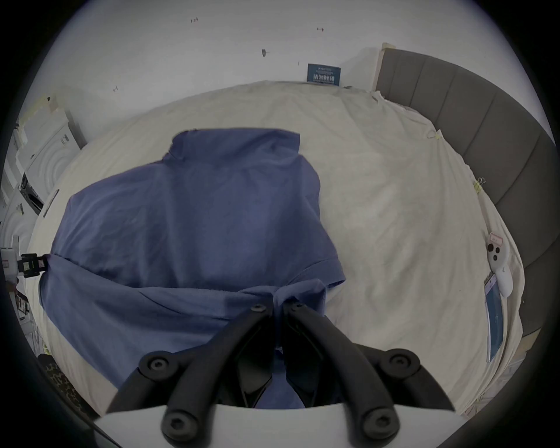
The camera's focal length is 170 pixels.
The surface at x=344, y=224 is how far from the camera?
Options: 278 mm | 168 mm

168 mm

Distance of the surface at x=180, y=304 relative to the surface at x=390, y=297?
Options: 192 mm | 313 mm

192 mm

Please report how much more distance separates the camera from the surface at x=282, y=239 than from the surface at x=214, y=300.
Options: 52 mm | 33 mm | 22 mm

33 mm

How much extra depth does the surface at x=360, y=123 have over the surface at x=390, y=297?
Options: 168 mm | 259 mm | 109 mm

168 mm

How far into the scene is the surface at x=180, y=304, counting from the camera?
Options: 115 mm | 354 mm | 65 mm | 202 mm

115 mm

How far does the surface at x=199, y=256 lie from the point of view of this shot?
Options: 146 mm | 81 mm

146 mm

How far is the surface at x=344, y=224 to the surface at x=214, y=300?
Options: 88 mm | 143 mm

143 mm

